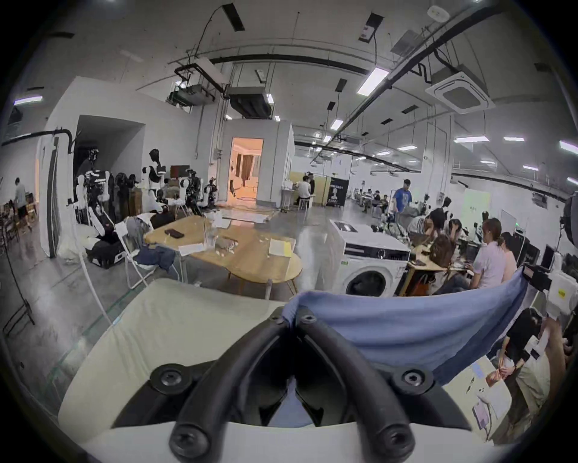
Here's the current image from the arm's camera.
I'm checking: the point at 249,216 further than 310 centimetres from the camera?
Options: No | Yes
Yes
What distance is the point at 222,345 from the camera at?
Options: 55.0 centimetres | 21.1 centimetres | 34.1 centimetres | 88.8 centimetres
55.0 centimetres
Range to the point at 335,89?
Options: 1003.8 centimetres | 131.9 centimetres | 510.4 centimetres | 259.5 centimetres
510.4 centimetres
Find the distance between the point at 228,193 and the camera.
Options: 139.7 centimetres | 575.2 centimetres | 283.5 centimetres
575.2 centimetres
